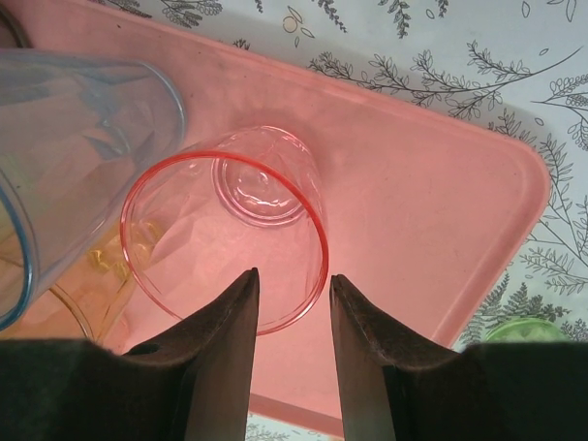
Input: Find the left/right offset of the tray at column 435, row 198 relative to the tips of the gripper.
A. left: 81 mm
B. right: 81 mm
Output: B.
Input: Please report the distance between the lens and the tray.
A. 332 mm
B. 147 mm
C. 221 mm
Output: C.
